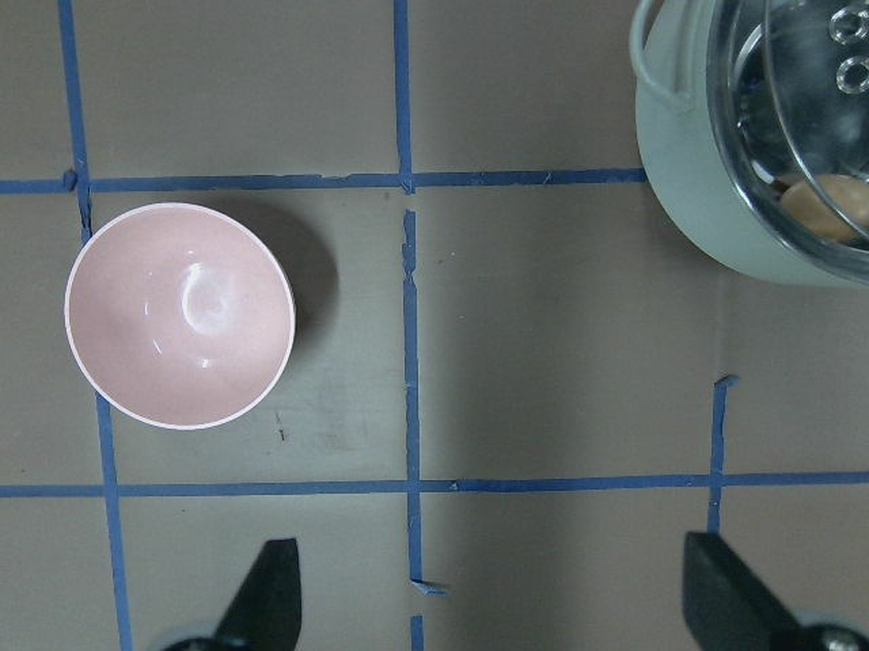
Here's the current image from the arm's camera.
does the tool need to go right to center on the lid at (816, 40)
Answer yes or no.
Yes.
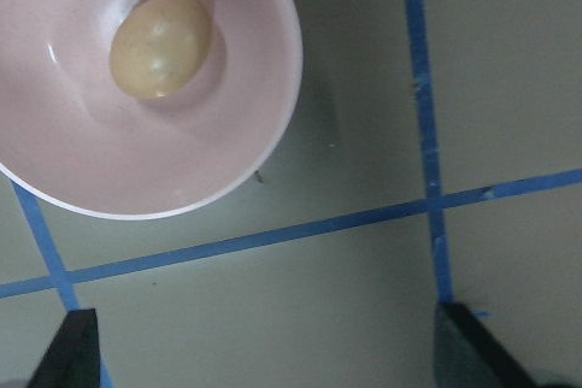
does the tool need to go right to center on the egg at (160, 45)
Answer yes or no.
No.
